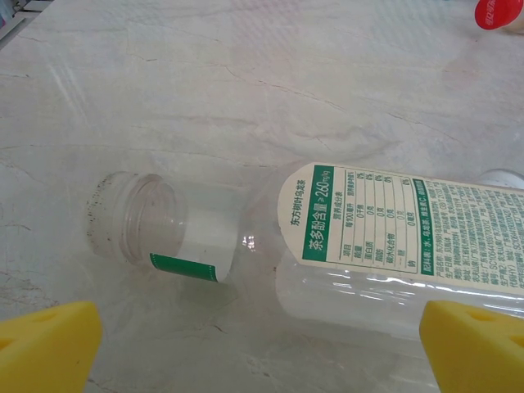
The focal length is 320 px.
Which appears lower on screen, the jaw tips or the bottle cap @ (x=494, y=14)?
In the picture, the jaw tips appear lower than the bottle cap @ (x=494, y=14).
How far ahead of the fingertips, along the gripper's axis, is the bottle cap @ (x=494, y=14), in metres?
About 0.244m along the axis.
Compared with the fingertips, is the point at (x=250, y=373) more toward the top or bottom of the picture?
The point at (x=250, y=373) is closer to the bottom edge than the fingertips.
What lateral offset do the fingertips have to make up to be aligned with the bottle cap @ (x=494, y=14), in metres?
Something like 0.201m to the right.
